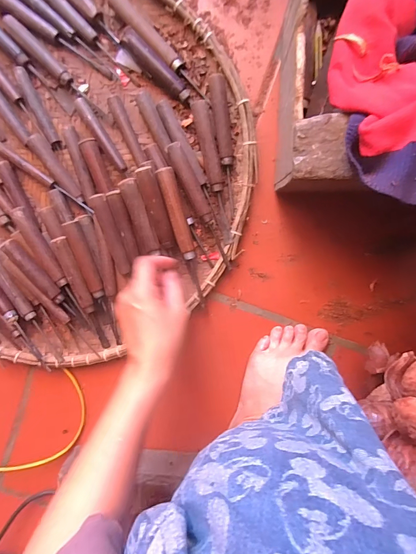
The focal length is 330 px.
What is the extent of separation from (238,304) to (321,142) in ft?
0.792

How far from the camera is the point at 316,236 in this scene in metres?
0.456

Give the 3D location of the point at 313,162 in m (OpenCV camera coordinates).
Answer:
(0.101, -0.109, 0.316)

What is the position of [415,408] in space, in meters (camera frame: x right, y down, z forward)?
(0.136, 0.086, 0.217)

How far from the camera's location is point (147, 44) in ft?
1.339

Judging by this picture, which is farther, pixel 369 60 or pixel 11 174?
pixel 11 174

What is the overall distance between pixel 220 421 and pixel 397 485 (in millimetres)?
363

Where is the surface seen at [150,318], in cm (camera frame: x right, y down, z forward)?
(-5.8, 4.3, 33.8)

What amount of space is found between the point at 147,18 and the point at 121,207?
9.55 inches

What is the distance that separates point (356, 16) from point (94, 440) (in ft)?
1.532

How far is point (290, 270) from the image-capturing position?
46.4cm

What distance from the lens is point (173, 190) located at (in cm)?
41.5

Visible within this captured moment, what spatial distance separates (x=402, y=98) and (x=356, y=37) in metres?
0.079

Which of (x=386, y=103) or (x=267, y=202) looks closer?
(x=386, y=103)

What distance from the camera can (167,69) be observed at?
1.353ft

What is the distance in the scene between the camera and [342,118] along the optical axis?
12.13 inches

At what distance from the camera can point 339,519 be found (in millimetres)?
125

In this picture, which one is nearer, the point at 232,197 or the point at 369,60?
the point at 369,60

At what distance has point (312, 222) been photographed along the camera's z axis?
0.453 metres

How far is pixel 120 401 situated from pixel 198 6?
48.1 centimetres

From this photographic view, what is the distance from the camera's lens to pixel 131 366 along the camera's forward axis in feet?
1.114
